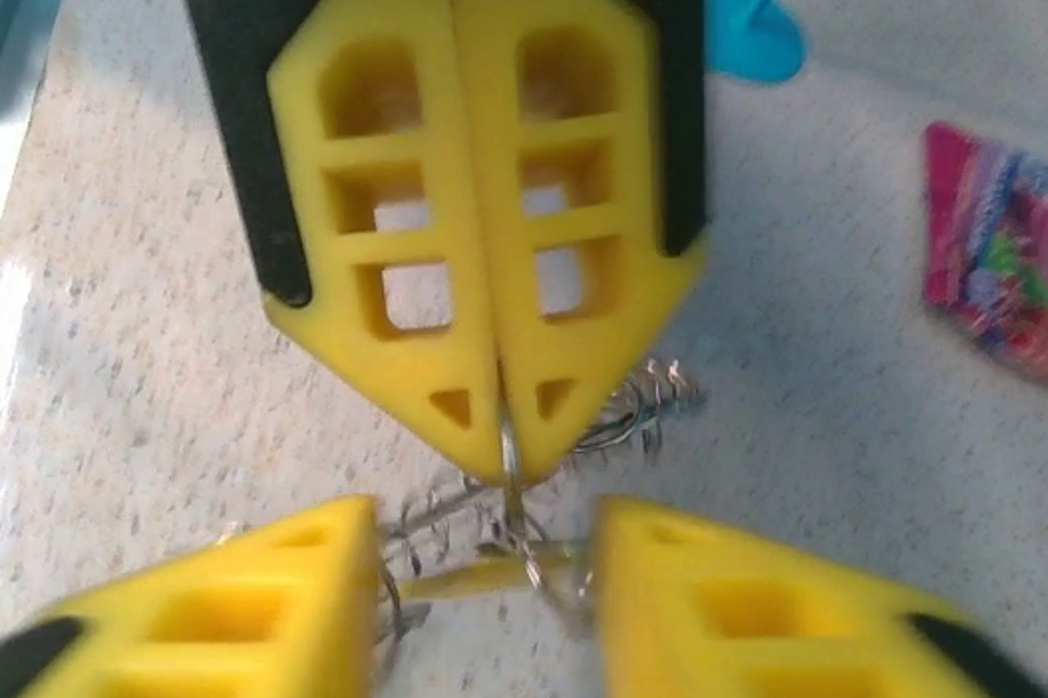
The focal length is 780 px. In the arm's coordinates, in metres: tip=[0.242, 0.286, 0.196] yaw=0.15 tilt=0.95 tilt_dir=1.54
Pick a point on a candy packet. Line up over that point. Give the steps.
Candy packet: pixel (1019, 223)
Where the gripper would land: (353, 605)
Offset right in the picture ≈ 0.296 m
Offset up in the picture ≈ 0.161 m
Picture right, in the arm's axes = (cos(yaw), sin(yaw)) = (cos(0.15), sin(0.15)) = (0.989, 0.149)
Picture up, in the arm's axes = (-sin(yaw), cos(yaw)) = (-0.149, 0.989)
Move = offset right × picture right + offset up × picture up = 0.296 × (0.989, 0.149) + 0.161 × (-0.149, 0.989) = (0.269, 0.203) m
Goal = tip + move = (0.242, 0.286) + (0.269, 0.203) = (0.511, 0.489) m
Length of the move = √(0.269² + 0.203²) = 0.337 m
Lined up to begin with (within 0.02 m)? 0.337 ≥ 0.02, so no
